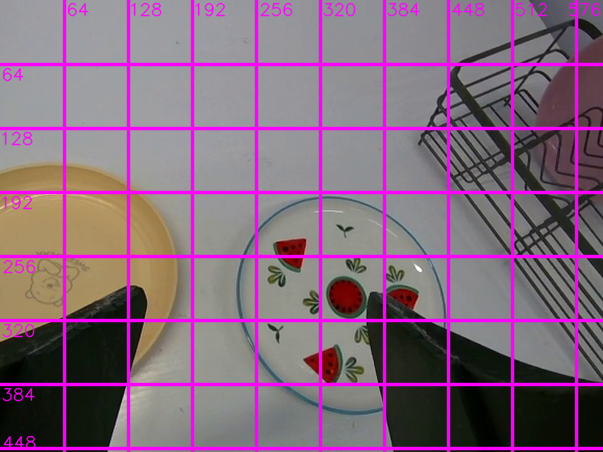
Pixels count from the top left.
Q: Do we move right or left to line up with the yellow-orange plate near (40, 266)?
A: Left.
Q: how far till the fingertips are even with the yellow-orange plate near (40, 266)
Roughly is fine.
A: 121 millimeters.
